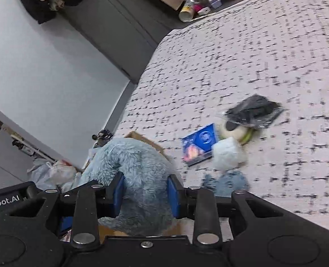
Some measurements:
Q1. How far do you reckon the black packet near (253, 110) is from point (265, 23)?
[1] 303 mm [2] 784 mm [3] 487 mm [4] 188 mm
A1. 1

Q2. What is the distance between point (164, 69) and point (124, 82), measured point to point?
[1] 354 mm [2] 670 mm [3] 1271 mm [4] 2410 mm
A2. 3

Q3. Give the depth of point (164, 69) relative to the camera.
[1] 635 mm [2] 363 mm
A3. 1

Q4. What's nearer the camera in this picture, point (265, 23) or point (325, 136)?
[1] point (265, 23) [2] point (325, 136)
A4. 2

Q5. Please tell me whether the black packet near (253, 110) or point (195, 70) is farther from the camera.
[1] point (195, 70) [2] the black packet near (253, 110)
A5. 1

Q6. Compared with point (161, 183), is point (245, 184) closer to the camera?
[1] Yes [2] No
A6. 2

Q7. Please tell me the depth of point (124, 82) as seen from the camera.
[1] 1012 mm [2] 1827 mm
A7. 2

